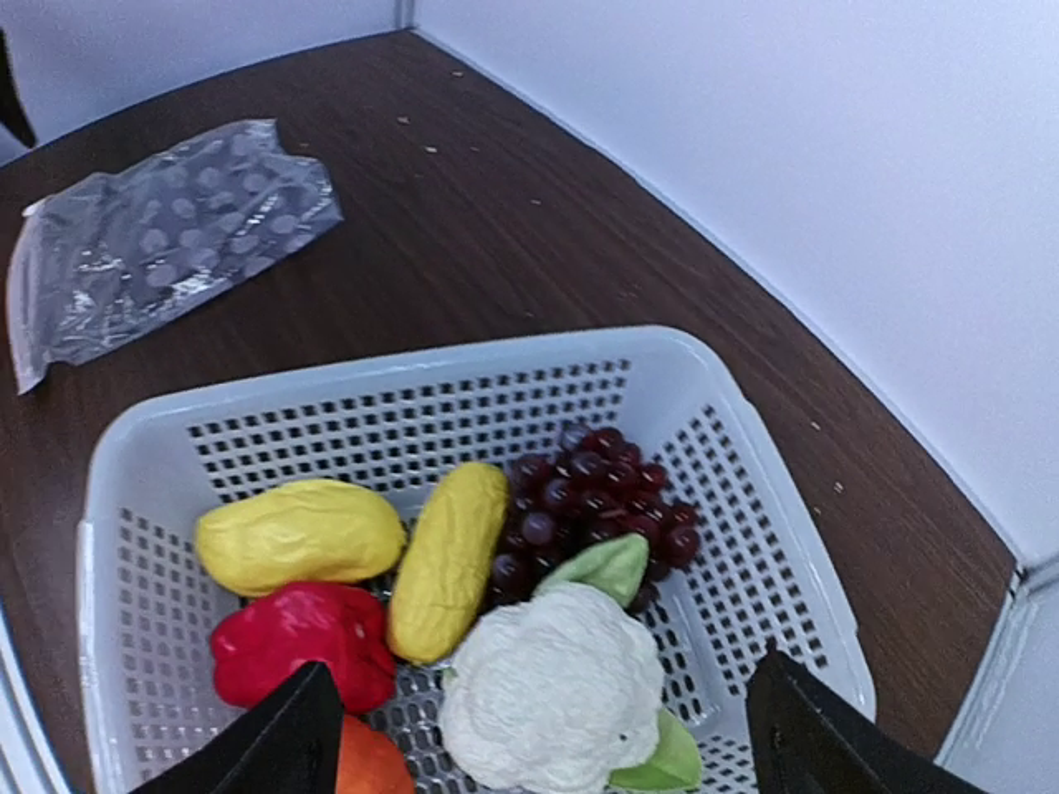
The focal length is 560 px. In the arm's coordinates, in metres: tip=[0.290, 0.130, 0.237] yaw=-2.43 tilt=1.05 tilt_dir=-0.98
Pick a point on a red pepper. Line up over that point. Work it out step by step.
Red pepper: at (310, 621)
Going straight down, the gripper lands at: (471, 723)
Error right in the image ≈ -0.077 m
Error up in the image ≈ 0.040 m
Image right, in the arm's axes = (cos(yaw), sin(yaw)) = (cos(-2.43), sin(-2.43)) = (-0.757, -0.653)
Image up, in the arm's axes = (-sin(yaw), cos(yaw)) = (0.653, -0.757)
Move = error right · image right + error up · image up = -0.077 · (-0.757, -0.653) + 0.040 · (0.653, -0.757) = (0.084, 0.020) m
Target = tip + move = (0.290, 0.130) + (0.084, 0.020) = (0.374, 0.150) m
Length of the move = √(0.084² + 0.020²) = 0.086 m
Lined up before moving (within 0.02 m)? 0.086 ≥ 0.02, so no
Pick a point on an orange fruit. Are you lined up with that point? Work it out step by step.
Orange fruit: at (373, 768)
Going straight down, the gripper lands at: (471, 723)
Error right in the image ≈ -0.043 m
Error up in the image ≈ -0.025 m
Image right, in the arm's axes = (cos(yaw), sin(yaw)) = (cos(-2.43), sin(-2.43)) = (-0.757, -0.653)
Image up, in the arm's axes = (-sin(yaw), cos(yaw)) = (0.653, -0.757)
Move = error right · image right + error up · image up = -0.043 · (-0.757, -0.653) + (-0.025) · (0.653, -0.757) = (0.016, 0.047) m
Target = tip + move = (0.290, 0.130) + (0.016, 0.047) = (0.306, 0.177) m
Length of the move = √(0.016² + 0.047²) = 0.050 m
Lined up (within 0.02 m)? 0.050 ≥ 0.02, so no
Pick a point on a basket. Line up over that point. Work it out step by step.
Basket: at (384, 425)
Going straight down, the gripper lands at: (471, 723)
Error right in the image ≈ -0.053 m
Error up in the image ≈ 0.146 m
Image right, in the arm's axes = (cos(yaw), sin(yaw)) = (cos(-2.43), sin(-2.43)) = (-0.757, -0.653)
Image up, in the arm's axes = (-sin(yaw), cos(yaw)) = (0.653, -0.757)
Move = error right · image right + error up · image up = -0.053 · (-0.757, -0.653) + 0.146 · (0.653, -0.757) = (0.135, -0.076) m
Target = tip + move = (0.290, 0.130) + (0.135, -0.076) = (0.425, 0.054) m
Length of the move = √(0.135² + (-0.076)²) = 0.155 m
Lined up before moving (within 0.02 m)? 0.155 ≥ 0.02, so no
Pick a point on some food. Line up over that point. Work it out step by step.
Food: at (310, 530)
Going straight down, the gripper lands at: (471, 723)
Error right in the image ≈ -0.085 m
Error up in the image ≈ 0.088 m
Image right, in the arm's axes = (cos(yaw), sin(yaw)) = (cos(-2.43), sin(-2.43)) = (-0.757, -0.653)
Image up, in the arm's axes = (-sin(yaw), cos(yaw)) = (0.653, -0.757)
Move = error right · image right + error up · image up = -0.085 · (-0.757, -0.653) + 0.088 · (0.653, -0.757) = (0.122, -0.011) m
Target = tip + move = (0.290, 0.130) + (0.122, -0.011) = (0.412, 0.119) m
Length of the move = √(0.122² + (-0.011)²) = 0.122 m
Lined up before moving (within 0.02 m)? 0.122 ≥ 0.02, so no
